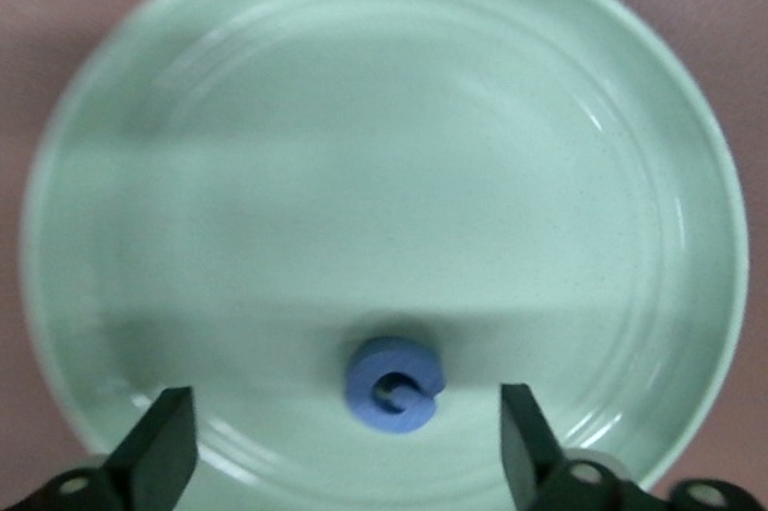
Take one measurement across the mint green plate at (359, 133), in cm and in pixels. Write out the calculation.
Real size ~ 19.0 cm
Edge pixels: (24, 234), (744, 234)
Size in pixels = 744 - 24 = 720 px
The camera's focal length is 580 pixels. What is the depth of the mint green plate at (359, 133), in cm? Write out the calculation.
Distance from the camera = focal length * real size / size in pixels = 580 * 19.0 / 720 = 15.3 cm
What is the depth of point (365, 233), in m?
0.18
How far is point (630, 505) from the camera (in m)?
0.10
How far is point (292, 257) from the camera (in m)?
0.18
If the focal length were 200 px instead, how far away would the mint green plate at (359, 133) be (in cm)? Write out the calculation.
Distance from the camera = focal length * real size / size in pixels = 200 * 19.0 / 720 = 5.3 cm
